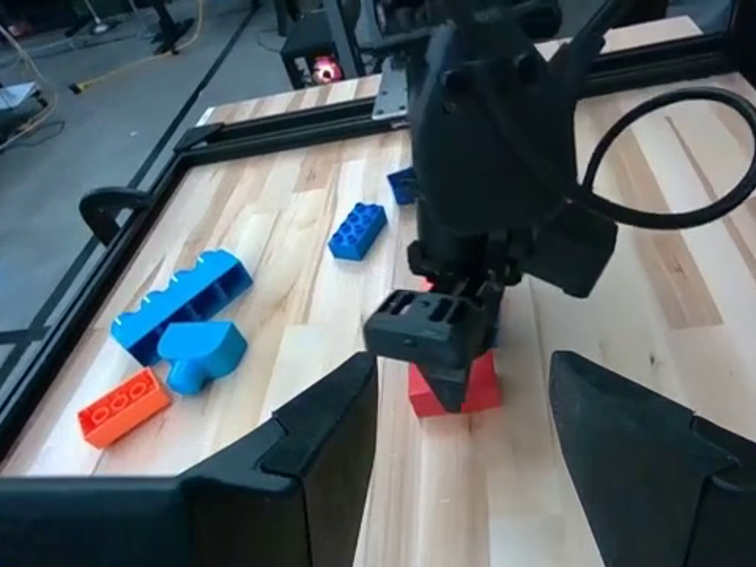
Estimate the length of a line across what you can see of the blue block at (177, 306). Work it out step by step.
True span ≈ 12.5 cm
Opposite edges: (125, 348), (236, 259)
Span in pixels = √((236 − 125)² + (348 − 259)²) = 142 px
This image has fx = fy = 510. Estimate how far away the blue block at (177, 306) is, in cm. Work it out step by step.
Distance = focal length × true span ÷ span in pixels = 510 × 12.5 ÷ 142 = 44.9 cm
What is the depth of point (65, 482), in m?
0.036
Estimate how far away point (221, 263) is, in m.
0.497
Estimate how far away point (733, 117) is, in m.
0.537
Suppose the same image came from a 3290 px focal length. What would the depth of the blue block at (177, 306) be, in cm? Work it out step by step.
Distance = focal length × true span ÷ span in pixels = 3290 × 12.5 ÷ 142 = 289.6 cm
